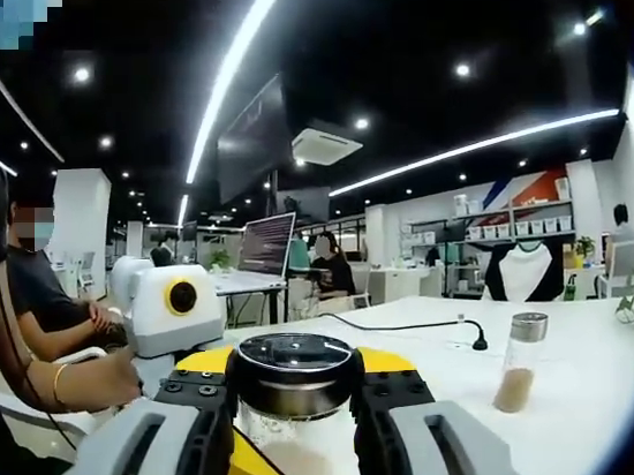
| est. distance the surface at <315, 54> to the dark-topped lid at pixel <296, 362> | 8 ft |
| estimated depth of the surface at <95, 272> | 10 ft |
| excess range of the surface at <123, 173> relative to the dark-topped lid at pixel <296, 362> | 12 ft |
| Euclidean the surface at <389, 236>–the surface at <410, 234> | 2 ft |
